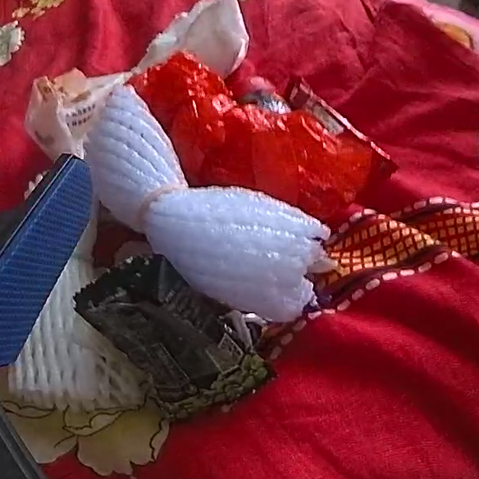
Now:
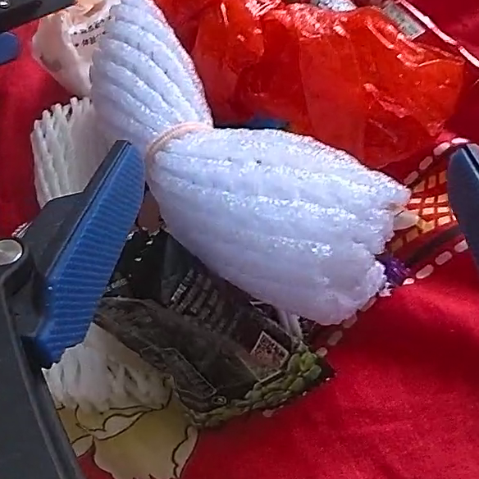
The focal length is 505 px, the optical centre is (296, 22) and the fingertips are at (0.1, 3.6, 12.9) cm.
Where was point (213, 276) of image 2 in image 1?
[192, 288]
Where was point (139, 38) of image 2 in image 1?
[132, 121]
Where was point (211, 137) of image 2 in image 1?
[192, 192]
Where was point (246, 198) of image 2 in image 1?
[221, 226]
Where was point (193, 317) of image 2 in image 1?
[178, 314]
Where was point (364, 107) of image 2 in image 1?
[297, 182]
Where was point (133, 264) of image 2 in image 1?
[133, 279]
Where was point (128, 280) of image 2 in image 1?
[129, 290]
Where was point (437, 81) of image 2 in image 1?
[351, 164]
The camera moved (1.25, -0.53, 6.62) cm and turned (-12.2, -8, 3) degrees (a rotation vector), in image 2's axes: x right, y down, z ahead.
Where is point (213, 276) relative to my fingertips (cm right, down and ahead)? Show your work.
In image 1: (192, 288)
Lens distortion: too large to triangulate
Depth: about 11.9 cm
Right of the camera: about -2.2 cm
Down from the camera: about 6.7 cm
From the fingertips = (right, down, depth) - fingertips = (-2.2, 6.7, 11.9) - (0.1, 3.6, 12.9) = (-2.3, 3.1, -1.0) cm
If I closed now, would that point be between the fingertips? no
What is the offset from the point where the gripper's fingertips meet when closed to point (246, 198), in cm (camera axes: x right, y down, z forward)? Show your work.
In image 1: (221, 226)
Lens distortion: too large to triangulate
Depth: about 11.4 cm
Right of the camera: about -1.2 cm
Down from the camera: about 4.2 cm
From the fingertips = (right, down, depth) - fingertips = (-1.2, 4.2, 11.4) - (0.1, 3.6, 12.9) = (-1.3, 0.6, -1.5) cm
If I closed now, would that point be between the fingertips? yes
